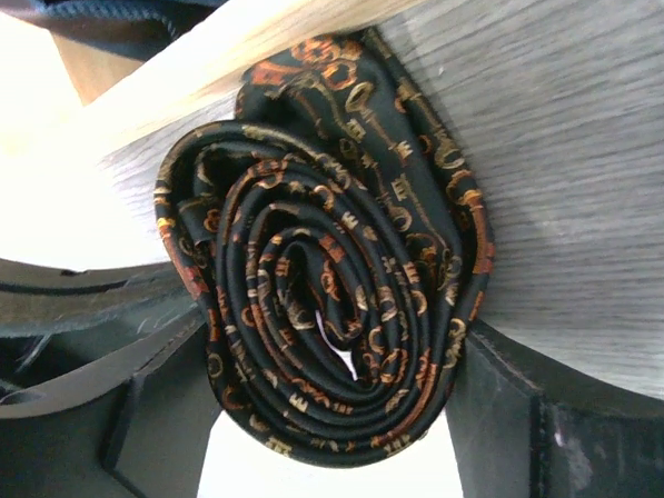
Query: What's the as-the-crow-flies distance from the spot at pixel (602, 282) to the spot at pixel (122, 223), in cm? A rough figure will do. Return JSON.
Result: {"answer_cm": 24}
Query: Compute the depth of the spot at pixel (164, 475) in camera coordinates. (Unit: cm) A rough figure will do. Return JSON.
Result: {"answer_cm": 9}
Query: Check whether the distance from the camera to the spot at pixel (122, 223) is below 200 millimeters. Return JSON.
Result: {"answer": false}
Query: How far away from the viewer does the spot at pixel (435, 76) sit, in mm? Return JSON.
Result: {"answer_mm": 117}
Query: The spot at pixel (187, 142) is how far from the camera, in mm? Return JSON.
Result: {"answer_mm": 131}
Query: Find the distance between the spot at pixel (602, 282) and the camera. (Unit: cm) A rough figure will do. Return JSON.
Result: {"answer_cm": 11}
